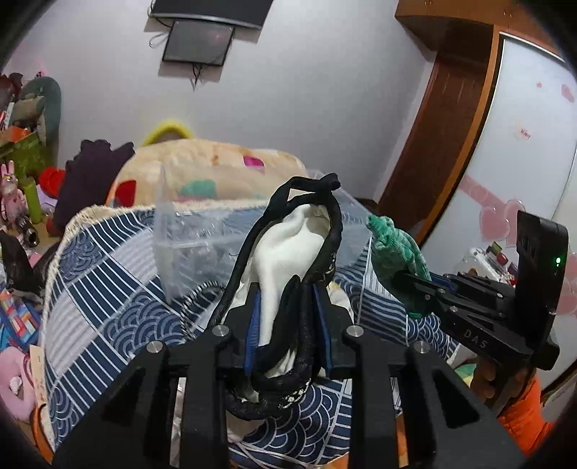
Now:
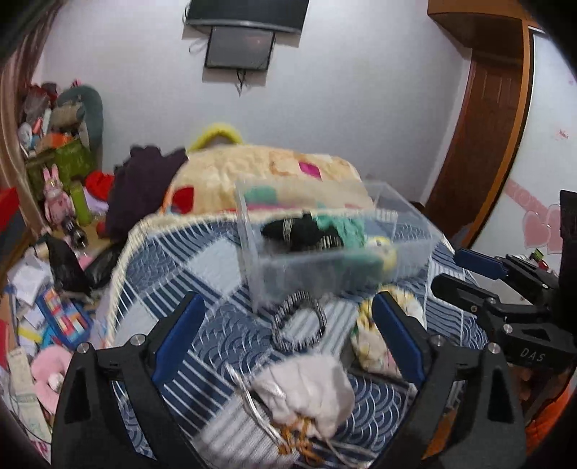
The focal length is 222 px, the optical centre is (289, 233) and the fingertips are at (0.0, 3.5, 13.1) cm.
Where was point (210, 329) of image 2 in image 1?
[125, 317]
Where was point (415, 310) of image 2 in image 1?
[341, 299]
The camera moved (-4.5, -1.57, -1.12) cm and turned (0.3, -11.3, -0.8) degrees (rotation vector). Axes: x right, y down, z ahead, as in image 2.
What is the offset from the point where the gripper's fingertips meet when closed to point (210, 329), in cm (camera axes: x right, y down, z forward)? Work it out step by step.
In image 1: (125, 317)
Lens distortion: too large to triangulate
Depth: about 19.6 cm
Right of the camera: about -7.8 cm
Down from the camera: about 9.5 cm
From the fingertips = (right, down, depth) - fingertips = (-7.8, 9.5, 19.6) - (0.0, 3.5, 13.1) = (-7.8, 6.0, 6.5) cm
Between the fingers? no
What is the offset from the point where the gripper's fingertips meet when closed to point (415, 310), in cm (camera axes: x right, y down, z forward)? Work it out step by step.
In image 1: (341, 299)
Lens distortion: too large to triangulate
Depth: about 18.2 cm
Right of the camera: about 12.3 cm
Down from the camera: about 7.5 cm
From the fingertips = (right, down, depth) - fingertips = (12.3, 7.5, 18.2) - (0.0, 3.5, 13.1) = (12.3, 4.0, 5.1) cm
Between the fingers? no
